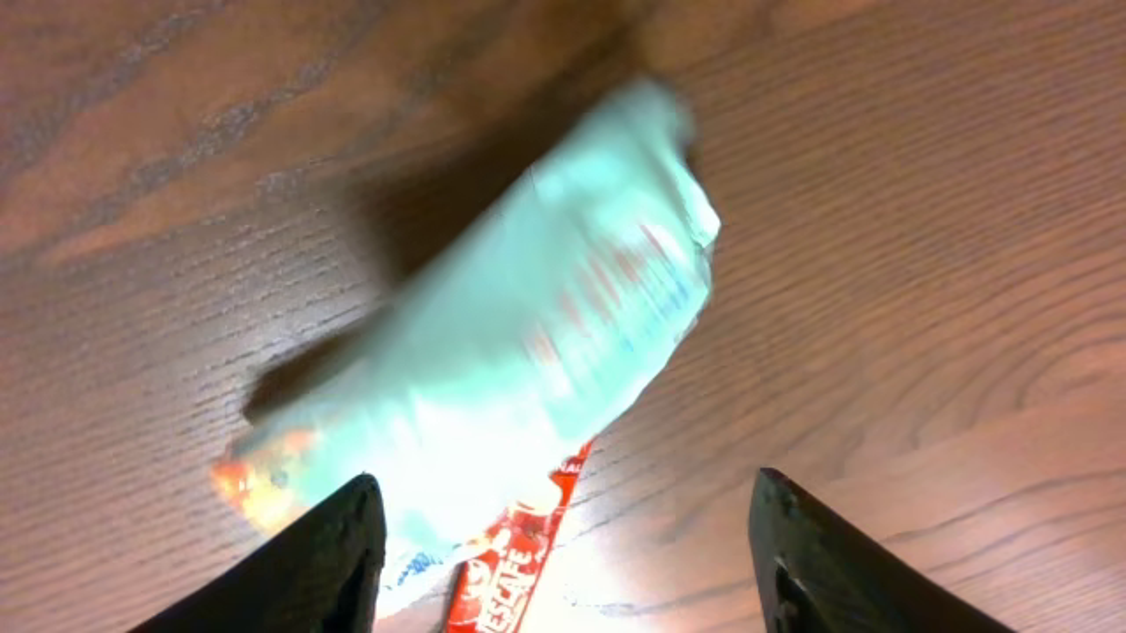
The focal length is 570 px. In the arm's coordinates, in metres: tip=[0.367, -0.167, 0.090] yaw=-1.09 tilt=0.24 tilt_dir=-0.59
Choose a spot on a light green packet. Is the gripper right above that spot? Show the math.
Light green packet: at (525, 340)
Spot straight below the gripper: (507, 363)
Offset right in the image: about 0.005 m
Offset up in the image: about 0.006 m
Image right, in the arm's axes = (cos(yaw), sin(yaw)) = (cos(-1.09), sin(-1.09)) = (0.462, -0.887)
Image up, in the arm's axes = (-sin(yaw), cos(yaw)) = (0.887, 0.462)
Move = offset right * image right + offset up * image up = 0.005 * (0.462, -0.887) + 0.006 * (0.887, 0.462) = (0.008, -0.002) m
New position = tip + move = (0.367, -0.167) + (0.008, -0.002) = (0.375, -0.169) m
Distance to move = sqrt(0.008^2 + (-0.002)^2) = 0.008 m
Lined up (within 0.02 m)? 0.008 < 0.02, so yes
